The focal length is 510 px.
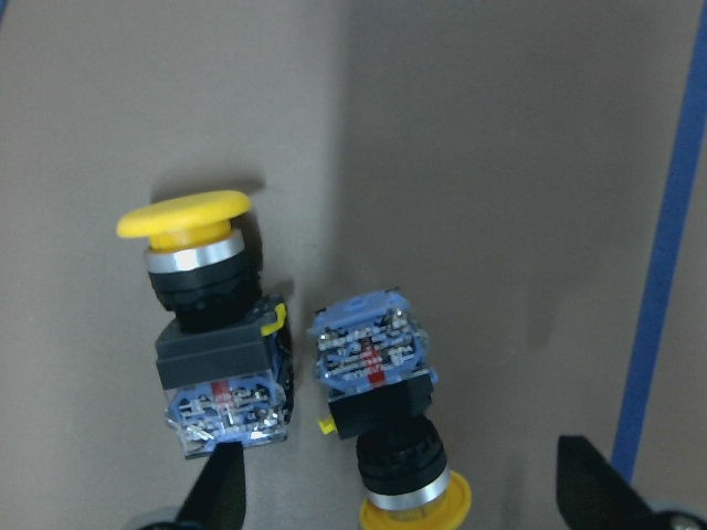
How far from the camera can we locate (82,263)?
0.592ft

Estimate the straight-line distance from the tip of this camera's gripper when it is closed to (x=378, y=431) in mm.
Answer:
8

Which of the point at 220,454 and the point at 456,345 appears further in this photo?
the point at 456,345

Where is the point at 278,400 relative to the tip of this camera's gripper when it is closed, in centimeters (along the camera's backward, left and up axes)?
(-0.1, 3.7, 1.5)

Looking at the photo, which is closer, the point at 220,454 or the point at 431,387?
the point at 220,454

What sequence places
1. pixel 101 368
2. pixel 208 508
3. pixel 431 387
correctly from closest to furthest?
1. pixel 208 508
2. pixel 431 387
3. pixel 101 368

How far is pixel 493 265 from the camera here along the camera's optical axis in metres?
0.184

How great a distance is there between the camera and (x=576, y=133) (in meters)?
0.175

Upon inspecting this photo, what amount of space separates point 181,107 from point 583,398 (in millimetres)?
180

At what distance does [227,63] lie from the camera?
6.62 inches

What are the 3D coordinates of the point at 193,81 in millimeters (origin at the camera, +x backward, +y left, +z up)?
(-169, 54, 61)

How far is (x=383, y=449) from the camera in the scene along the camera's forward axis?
161 mm

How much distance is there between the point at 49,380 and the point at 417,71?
173 mm

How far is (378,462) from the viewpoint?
162 millimetres

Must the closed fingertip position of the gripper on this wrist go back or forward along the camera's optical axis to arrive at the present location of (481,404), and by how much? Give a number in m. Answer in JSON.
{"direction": "forward", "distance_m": 0.034}

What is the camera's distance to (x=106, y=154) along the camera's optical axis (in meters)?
0.173

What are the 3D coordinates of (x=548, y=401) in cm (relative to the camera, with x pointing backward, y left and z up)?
(-19.5, -7.3, -5.2)

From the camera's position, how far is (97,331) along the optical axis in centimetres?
18.6

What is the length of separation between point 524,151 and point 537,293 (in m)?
0.051

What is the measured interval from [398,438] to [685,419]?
0.121 m

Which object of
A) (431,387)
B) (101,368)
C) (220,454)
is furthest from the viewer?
(101,368)

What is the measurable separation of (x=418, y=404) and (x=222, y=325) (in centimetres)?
6.6

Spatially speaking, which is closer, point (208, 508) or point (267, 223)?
point (208, 508)

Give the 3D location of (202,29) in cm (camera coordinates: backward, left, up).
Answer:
(-16.6, 5.1, 7.6)

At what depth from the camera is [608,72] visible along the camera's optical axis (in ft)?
0.563

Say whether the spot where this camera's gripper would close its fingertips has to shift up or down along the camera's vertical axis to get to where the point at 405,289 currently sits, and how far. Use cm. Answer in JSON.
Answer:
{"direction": "up", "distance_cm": 4.9}

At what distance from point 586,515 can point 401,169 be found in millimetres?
115
